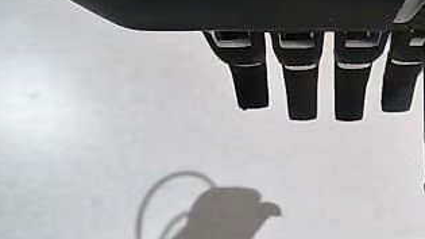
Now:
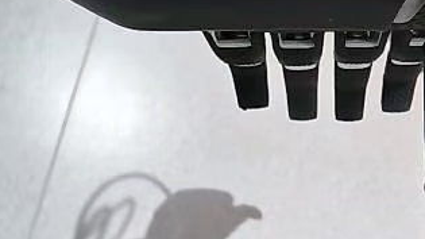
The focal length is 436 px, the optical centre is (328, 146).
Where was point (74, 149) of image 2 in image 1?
out of view
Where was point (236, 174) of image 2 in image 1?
[100, 115]
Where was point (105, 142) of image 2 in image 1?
out of view
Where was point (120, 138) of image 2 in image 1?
out of view
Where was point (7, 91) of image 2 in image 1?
out of view
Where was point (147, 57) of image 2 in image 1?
out of view
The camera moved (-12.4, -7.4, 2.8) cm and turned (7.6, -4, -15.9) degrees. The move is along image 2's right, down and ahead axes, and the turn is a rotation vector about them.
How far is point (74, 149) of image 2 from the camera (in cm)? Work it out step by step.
Same point in image 1: out of view, so can't triangulate
Depth ~ 51.5 cm
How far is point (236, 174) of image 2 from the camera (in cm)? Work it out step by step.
Same point in image 1: (100, 115)
Lens distortion: small
With the camera's turn undone = (100, 115) rotated by (-7.6, 4, 15.9) degrees = (148, 118)
Parallax in x = 148 - 236 = -88 px
Pixels from centre = 148 - 328 = -180 px
Depth = (focal length * move right - pixels from centre * move ahead) / parallax = (436 * (-12.4) - (-180) * 2.8) / (-88) = (-5406.4 - (-504)) / (-88) = -4902.4 / (-88) = 55.7 cm
